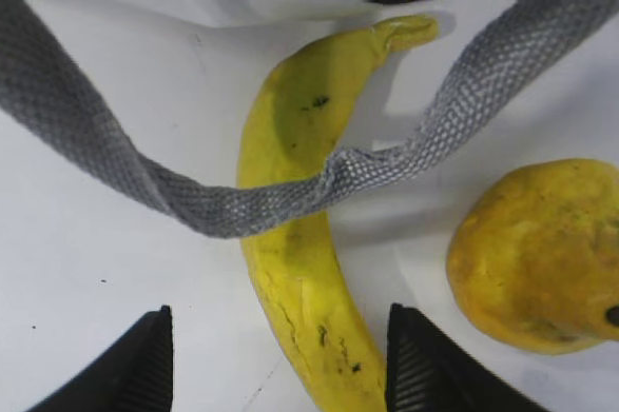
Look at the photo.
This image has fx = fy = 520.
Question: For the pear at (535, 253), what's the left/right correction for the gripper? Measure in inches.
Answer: Right 3.2 inches

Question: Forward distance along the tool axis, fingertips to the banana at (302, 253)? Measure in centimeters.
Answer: Approx. 5.8 centimeters

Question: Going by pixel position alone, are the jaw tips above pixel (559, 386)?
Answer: Yes

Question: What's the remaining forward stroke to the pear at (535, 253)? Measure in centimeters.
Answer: Approx. 4.3 centimeters

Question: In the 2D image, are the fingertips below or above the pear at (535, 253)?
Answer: Below

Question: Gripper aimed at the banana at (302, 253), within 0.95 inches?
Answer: Yes

